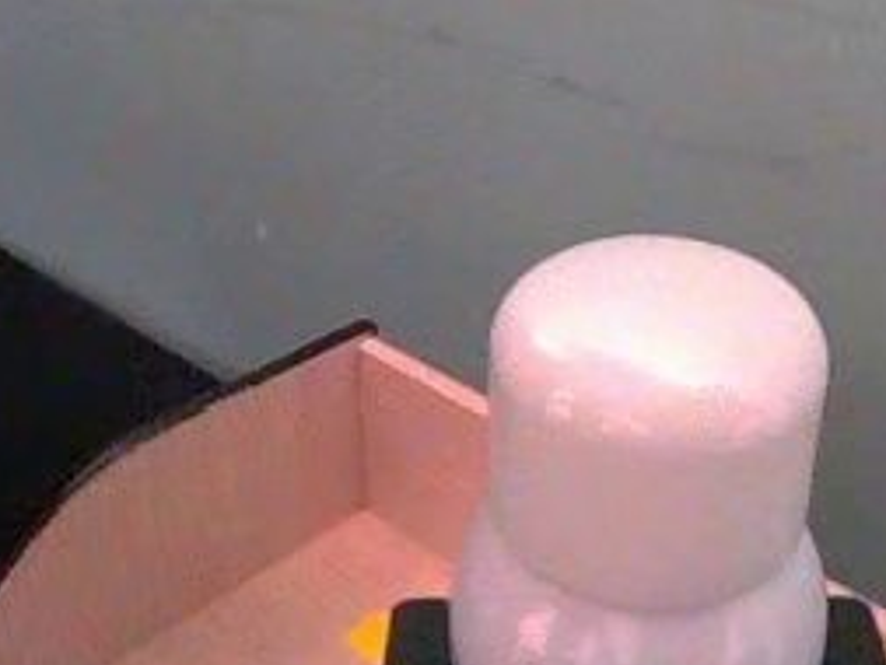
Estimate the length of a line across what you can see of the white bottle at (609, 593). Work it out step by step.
Real size ≈ 3.8 cm
Edge pixels: (457, 593), (824, 593)
Size in pixels = 824 - 457 = 367 px
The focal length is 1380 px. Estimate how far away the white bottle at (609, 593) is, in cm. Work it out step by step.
Depth = focal length · real size / size in pixels = 1380 · 3.8 / 367 = 14.3 cm
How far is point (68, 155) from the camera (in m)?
0.619
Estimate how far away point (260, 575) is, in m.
0.351
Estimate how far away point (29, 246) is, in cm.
68.0
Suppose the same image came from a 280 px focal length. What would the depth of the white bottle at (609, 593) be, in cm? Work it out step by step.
Depth = focal length · real size / size in pixels = 280 · 3.8 / 367 = 2.9 cm
